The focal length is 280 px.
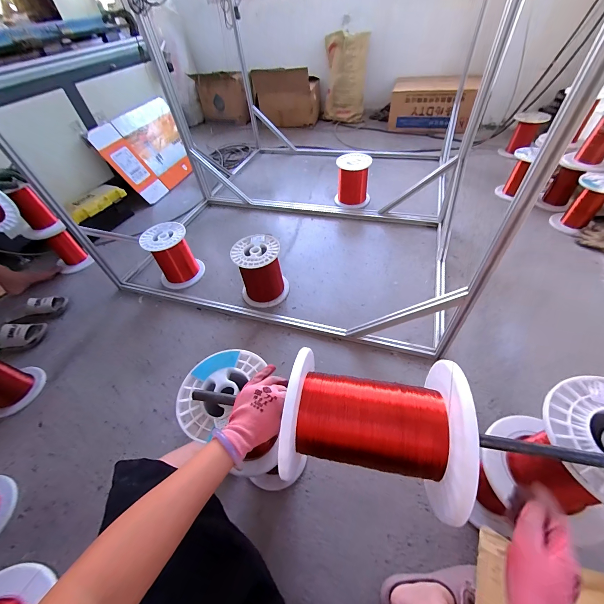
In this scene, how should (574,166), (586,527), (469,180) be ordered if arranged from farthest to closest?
(469,180), (574,166), (586,527)

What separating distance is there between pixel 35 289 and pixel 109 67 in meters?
1.35

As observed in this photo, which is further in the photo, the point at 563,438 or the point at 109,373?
the point at 109,373

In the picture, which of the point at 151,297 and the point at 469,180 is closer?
the point at 151,297

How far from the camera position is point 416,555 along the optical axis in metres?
0.65

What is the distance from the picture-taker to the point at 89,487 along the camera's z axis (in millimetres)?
808

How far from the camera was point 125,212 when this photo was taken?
168.4cm

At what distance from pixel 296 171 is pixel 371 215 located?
2.670 ft

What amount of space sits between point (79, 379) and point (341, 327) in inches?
40.17

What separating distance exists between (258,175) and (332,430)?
1955mm

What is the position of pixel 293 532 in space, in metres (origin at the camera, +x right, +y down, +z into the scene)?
(-0.021, 0.576, 0.692)

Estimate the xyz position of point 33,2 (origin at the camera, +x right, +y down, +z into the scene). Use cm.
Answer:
(-150.1, -167.2, 154.7)

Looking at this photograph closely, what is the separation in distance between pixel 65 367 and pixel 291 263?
39.45 inches

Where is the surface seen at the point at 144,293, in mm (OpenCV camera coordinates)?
(-739, -38, 1303)

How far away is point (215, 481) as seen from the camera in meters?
0.36

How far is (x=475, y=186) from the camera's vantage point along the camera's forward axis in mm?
1716

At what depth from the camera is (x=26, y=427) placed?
3.030 ft

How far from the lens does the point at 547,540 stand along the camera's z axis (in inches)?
12.00

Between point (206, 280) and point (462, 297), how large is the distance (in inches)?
42.49

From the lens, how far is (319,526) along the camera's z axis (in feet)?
2.30

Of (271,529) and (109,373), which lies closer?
(271,529)

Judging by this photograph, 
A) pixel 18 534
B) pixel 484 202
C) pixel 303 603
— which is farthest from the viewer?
pixel 484 202

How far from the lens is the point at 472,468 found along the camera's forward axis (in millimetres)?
312
